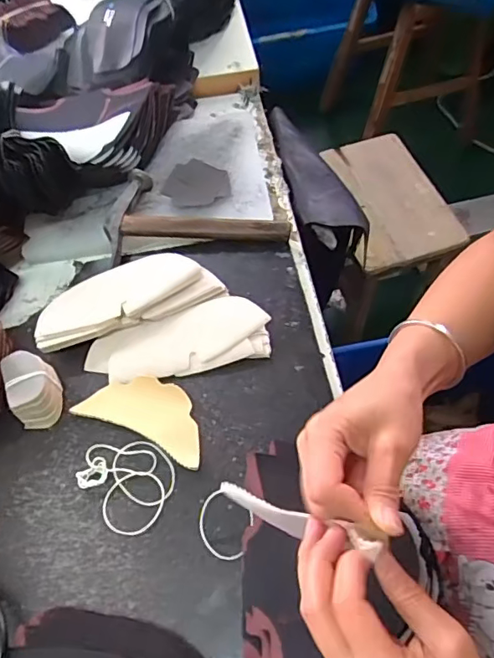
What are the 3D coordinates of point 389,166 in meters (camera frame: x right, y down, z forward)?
(0.282, -0.322, 1.022)

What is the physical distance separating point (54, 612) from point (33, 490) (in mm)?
105

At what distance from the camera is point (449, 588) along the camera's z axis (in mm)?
434

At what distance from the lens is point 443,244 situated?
94.9 cm

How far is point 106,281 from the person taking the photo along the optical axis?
20.89 inches

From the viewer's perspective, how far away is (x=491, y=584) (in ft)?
1.347

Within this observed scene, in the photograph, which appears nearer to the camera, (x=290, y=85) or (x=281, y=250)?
(x=281, y=250)

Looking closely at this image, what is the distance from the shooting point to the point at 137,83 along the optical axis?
649 millimetres

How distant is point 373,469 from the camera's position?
0.992 ft

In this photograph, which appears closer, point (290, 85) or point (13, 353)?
point (13, 353)

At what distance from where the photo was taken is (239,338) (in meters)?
0.519

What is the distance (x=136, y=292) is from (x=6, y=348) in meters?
0.138

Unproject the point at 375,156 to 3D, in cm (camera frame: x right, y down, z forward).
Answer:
(25.6, -34.3, 103.1)

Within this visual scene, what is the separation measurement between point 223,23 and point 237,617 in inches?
30.81

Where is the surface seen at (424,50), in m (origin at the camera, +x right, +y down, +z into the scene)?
(0.520, -0.817, 1.517)

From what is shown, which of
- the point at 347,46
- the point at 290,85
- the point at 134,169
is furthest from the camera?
the point at 290,85

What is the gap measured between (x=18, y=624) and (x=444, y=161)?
1536 millimetres

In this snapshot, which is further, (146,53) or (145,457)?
(146,53)

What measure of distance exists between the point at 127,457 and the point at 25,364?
0.129m

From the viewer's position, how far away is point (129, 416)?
489 mm

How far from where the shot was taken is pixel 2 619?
410 mm

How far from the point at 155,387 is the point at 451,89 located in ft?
4.339

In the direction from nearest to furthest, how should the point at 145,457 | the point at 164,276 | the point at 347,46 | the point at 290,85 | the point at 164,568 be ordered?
the point at 164,568, the point at 145,457, the point at 164,276, the point at 347,46, the point at 290,85
